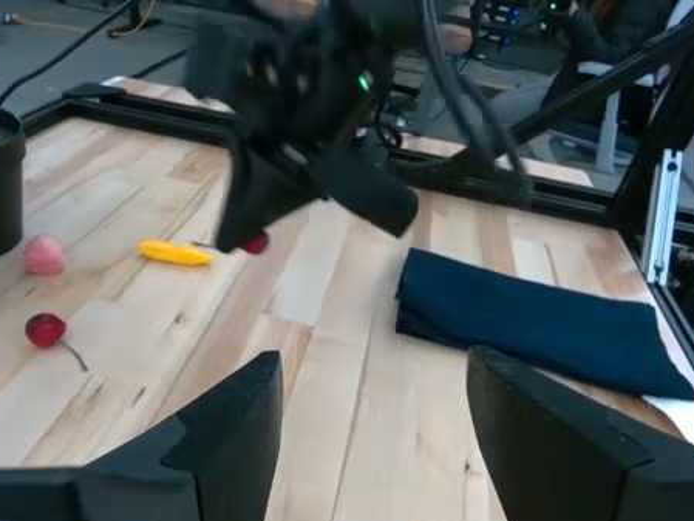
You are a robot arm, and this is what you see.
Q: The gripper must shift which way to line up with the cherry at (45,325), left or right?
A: Hmm, left.
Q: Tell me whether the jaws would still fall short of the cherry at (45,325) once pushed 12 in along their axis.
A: Nope.
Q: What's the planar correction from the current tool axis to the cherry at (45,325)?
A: Move 8.0 in left and 3.5 in down.
